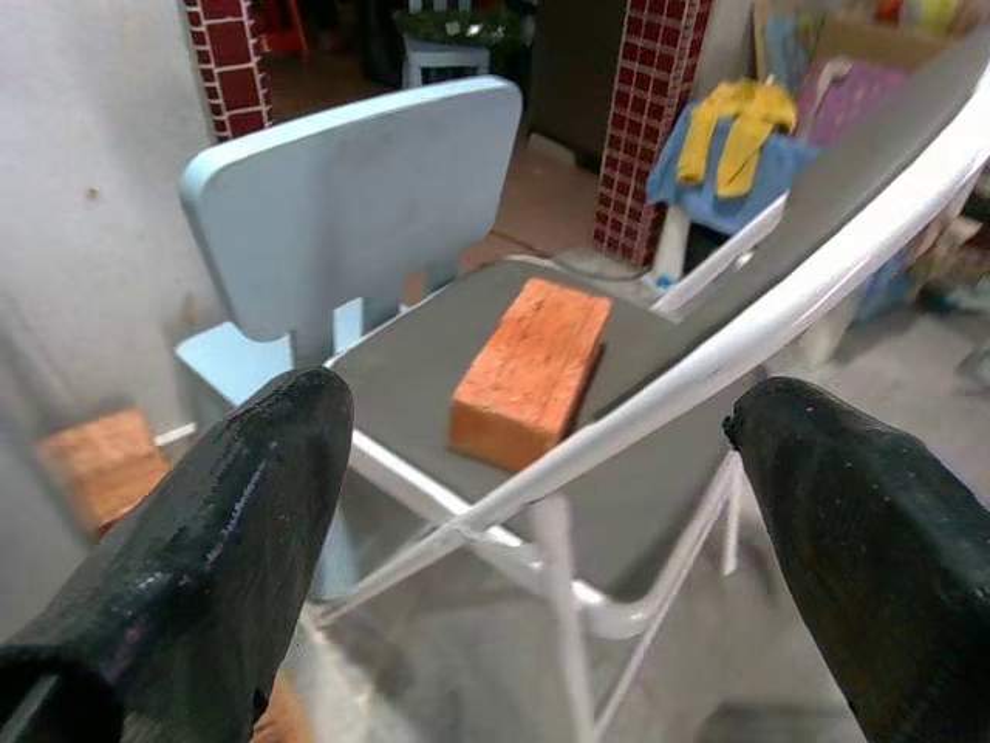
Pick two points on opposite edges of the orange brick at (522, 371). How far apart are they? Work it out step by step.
Physical size: about 9.8 cm
Edge pixels: (480, 354), (580, 395)
Apparent size = sqrt((580 - 480)^2 + (395 - 354)^2) = 108 px
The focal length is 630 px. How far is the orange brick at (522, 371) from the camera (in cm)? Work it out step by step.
Distance from the camera = focal length * physical size / apparent size = 630 * 9.8 / 108 = 57.2 cm
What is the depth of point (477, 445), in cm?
54.6
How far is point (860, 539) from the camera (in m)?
0.070
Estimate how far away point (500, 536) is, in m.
0.503
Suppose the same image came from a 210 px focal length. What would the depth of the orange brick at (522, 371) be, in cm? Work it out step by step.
Distance from the camera = focal length * physical size / apparent size = 210 * 9.8 / 108 = 19.1 cm
